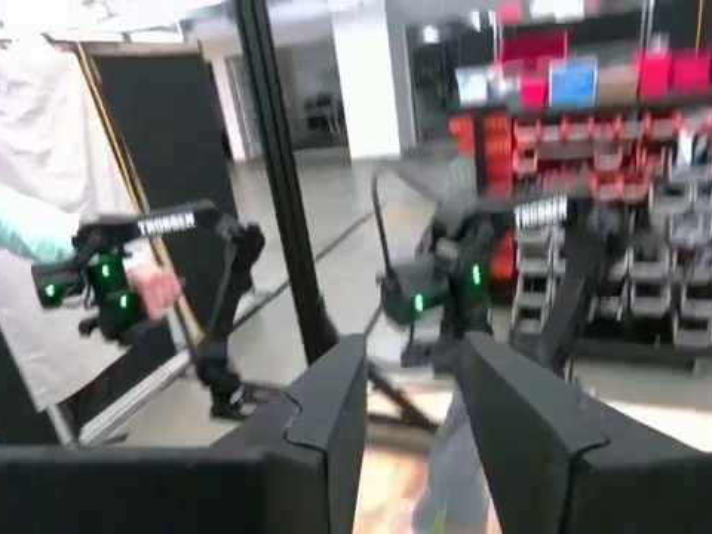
depth at pixel [8, 441]: 6.5 ft
front-most of pixel [518, 114], pixel [364, 287]: Pixel [518, 114]
pixel [600, 141] depth (from camera): 6.6 ft
